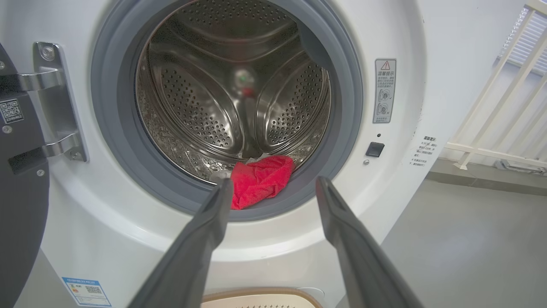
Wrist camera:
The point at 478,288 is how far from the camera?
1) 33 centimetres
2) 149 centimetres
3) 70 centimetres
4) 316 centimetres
3)

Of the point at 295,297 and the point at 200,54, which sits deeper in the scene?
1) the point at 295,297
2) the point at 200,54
2)

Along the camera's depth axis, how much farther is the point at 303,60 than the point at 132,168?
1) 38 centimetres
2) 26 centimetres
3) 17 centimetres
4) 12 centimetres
2)

